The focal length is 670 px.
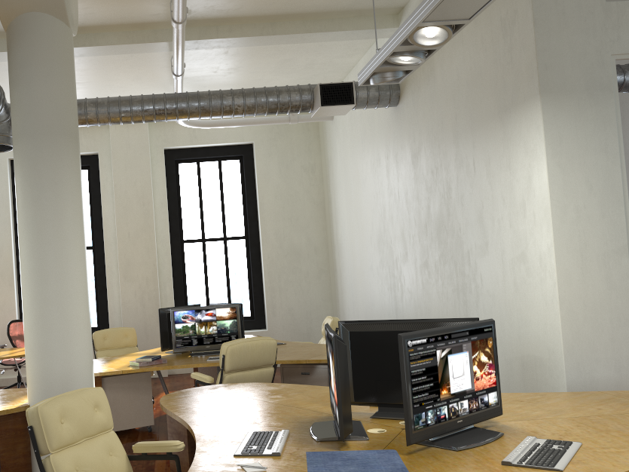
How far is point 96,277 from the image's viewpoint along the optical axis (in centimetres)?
1139

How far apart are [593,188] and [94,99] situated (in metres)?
5.07

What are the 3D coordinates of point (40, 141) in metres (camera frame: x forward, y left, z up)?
(4.76, 2.04, 0.72)

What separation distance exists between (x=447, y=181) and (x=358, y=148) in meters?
3.04

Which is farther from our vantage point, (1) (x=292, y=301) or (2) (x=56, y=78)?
(1) (x=292, y=301)

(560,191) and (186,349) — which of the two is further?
(186,349)

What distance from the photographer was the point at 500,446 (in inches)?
129

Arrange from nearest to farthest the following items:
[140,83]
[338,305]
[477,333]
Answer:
1. [477,333]
2. [140,83]
3. [338,305]

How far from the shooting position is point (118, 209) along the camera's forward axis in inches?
434

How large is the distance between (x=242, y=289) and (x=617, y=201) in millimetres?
15068

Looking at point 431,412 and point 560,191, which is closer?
point 431,412

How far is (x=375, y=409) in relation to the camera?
13.7 feet

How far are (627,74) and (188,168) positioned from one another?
12.8m

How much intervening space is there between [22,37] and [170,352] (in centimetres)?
425

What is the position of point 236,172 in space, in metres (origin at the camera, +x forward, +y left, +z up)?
(19.87, 2.30, 1.90)

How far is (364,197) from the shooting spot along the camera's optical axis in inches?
381

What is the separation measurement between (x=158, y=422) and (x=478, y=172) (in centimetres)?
431

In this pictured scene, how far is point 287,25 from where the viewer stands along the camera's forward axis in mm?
7691

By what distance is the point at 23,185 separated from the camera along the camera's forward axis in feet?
15.6

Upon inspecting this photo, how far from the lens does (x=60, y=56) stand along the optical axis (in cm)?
490

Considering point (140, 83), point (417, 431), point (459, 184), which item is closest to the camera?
point (417, 431)

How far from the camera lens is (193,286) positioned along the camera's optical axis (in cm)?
1895

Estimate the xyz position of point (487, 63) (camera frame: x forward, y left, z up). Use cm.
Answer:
(600, -140, 143)
